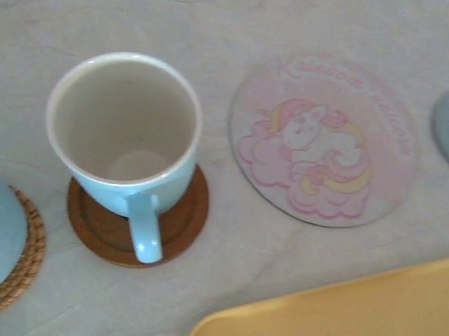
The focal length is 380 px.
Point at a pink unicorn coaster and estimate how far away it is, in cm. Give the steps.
Position in the image: (325, 142)
Opposite edges: (242, 85), (405, 194)
Size in the image = sqrt((405 - 242)^2 + (194 - 85)^2) = 196 px
Real size ≈ 18.2 cm
Depth = focal length * real size / size in the image = 380 * 18.2 / 196 = 35.3 cm
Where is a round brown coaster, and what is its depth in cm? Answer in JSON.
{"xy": [180, 224], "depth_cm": 30.1}
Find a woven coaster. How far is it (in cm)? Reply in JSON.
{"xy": [19, 267], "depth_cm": 27.5}
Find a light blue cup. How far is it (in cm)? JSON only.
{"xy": [126, 142], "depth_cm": 29.0}
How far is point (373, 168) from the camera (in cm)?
35.0
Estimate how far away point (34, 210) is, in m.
0.291
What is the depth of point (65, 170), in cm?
30.6
